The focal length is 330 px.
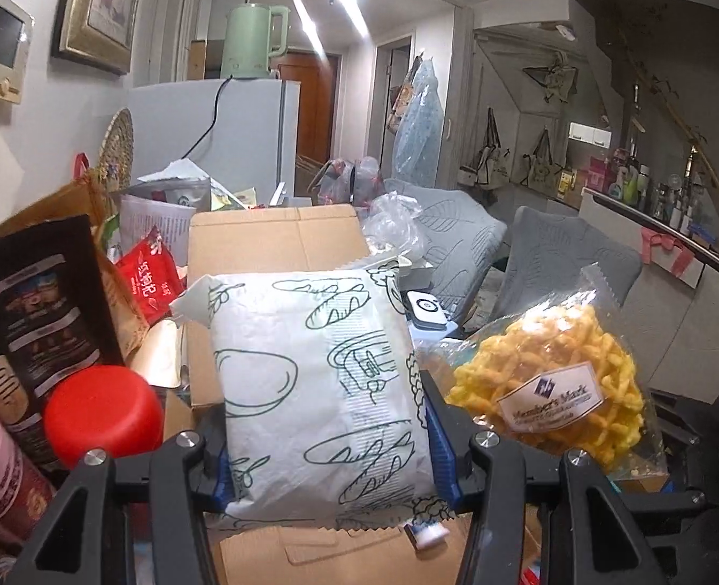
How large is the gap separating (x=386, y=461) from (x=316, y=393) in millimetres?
25

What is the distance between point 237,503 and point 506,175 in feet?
7.633

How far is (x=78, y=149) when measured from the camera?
19.44 inches

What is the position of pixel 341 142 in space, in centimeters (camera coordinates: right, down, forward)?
(-18.0, -165.9, 337.3)

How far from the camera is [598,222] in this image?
130.3cm

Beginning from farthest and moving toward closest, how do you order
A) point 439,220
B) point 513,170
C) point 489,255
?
point 513,170 → point 439,220 → point 489,255

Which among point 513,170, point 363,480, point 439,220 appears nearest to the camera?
point 363,480

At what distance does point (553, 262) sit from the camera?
82.3cm

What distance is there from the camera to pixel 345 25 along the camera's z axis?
2.228 m

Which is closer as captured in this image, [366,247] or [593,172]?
[366,247]

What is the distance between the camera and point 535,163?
2.043 metres

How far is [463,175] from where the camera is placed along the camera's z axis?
1.863 m

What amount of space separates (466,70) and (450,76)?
0.364 ft

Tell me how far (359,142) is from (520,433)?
329.5cm

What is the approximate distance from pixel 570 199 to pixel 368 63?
2.183 m

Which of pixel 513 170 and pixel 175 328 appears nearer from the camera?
pixel 175 328

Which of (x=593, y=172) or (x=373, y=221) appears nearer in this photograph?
(x=373, y=221)

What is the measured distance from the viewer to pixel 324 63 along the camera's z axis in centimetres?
307.1

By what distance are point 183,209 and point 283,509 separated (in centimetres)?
45.2

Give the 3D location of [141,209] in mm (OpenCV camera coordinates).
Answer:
(-320, -123, 396)

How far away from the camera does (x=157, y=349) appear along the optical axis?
0.331m

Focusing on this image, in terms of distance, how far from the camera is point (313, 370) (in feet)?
0.265

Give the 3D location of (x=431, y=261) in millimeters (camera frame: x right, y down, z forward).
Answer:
(170, -72, 758)
